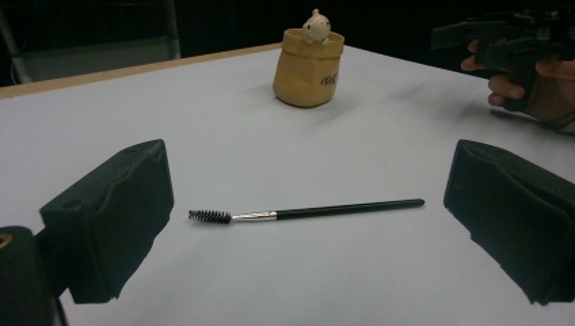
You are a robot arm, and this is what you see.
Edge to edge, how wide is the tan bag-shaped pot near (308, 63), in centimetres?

8

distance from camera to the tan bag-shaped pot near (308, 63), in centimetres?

33

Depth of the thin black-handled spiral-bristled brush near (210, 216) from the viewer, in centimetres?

19

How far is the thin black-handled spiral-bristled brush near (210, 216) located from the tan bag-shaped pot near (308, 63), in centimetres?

22

